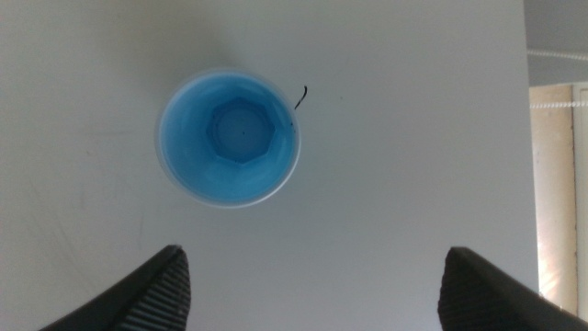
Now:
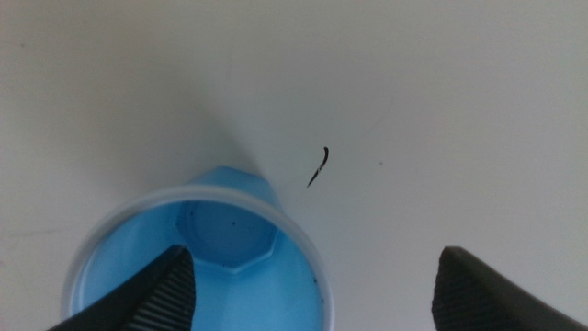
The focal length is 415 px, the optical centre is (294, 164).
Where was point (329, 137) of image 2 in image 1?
[307, 79]
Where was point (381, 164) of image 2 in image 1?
[341, 98]
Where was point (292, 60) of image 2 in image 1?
[286, 27]
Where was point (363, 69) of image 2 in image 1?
[330, 35]
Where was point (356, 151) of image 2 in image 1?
[325, 88]
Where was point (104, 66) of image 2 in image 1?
[167, 25]
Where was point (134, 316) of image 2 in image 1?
on the gripper
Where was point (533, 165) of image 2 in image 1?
[441, 104]
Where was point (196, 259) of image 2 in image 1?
[217, 156]
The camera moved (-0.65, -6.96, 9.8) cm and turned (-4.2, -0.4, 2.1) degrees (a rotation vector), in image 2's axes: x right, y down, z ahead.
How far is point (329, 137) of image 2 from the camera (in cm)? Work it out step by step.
In image 1: (307, 79)
Lens distortion: small
With the camera's turn undone = (307, 79) rotated by (4.2, 0.4, -2.1) degrees = (306, 46)
Disparity in y = 46 − 137 = -91 px
Pixels from centre = 46 − 164 = -118 px
Depth = (focal length × move down − pixels from centre × move ahead) ÷ disparity = (415 × (-6.96) − (-118) × 9.8) ÷ (-91) = (-2888.4 − (-1156.4)) ÷ (-91) = -1732 ÷ (-91) = 19.0 cm
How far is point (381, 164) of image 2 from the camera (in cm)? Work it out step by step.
In image 1: (341, 98)
Lens distortion: small
With the camera's turn undone = (341, 98) rotated by (4.2, 0.4, -2.1) degrees = (342, 65)
Disparity in y = 65 − 164 = -99 px
Pixels from centre = 65 − 164 = -99 px
Depth = (focal length × move down − pixels from centre × move ahead) ÷ disparity = (415 × (-6.96) − (-99) × 9.8) ÷ (-99) = (-2888.4 − (-970.2)) ÷ (-99) = -1918.2 ÷ (-99) = 19.4 cm
